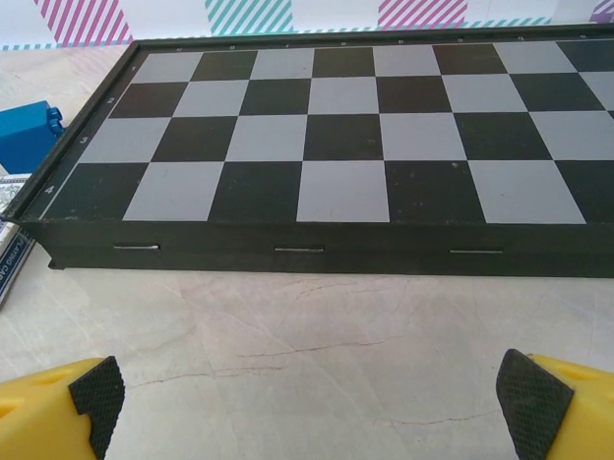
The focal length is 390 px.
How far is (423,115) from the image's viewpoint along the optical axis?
8.32 inches

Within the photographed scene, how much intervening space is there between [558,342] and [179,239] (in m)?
0.17

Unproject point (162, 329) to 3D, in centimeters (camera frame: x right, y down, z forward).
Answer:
(-6.8, 4.7, 18.2)

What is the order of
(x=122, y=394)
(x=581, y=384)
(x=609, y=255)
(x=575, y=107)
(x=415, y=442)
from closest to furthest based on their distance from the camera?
(x=581, y=384), (x=122, y=394), (x=415, y=442), (x=609, y=255), (x=575, y=107)

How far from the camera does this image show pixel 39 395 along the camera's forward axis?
7.0 cm

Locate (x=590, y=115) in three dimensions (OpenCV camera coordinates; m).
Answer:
(0.150, -0.060, 0.202)

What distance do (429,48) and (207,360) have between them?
23.8 cm

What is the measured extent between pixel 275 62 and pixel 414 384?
0.21 meters

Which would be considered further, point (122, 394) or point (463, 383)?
point (463, 383)

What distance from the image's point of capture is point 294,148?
199mm

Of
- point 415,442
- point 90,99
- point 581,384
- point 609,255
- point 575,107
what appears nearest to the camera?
point 581,384

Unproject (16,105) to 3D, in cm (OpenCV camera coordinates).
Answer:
(-24.6, -10.5, 32.3)

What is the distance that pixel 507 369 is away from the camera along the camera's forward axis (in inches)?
3.52

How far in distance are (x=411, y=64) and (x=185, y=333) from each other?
0.688 feet

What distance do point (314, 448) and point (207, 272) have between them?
9.9cm

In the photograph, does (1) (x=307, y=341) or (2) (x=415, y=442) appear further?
(1) (x=307, y=341)

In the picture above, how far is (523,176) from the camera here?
0.18m

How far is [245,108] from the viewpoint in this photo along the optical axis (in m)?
0.23

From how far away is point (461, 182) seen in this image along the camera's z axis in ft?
0.58

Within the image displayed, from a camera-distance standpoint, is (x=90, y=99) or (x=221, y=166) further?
(x=90, y=99)

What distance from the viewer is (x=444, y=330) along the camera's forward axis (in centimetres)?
17.4

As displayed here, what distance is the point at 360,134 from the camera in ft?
0.67

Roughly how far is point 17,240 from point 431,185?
8.65 inches
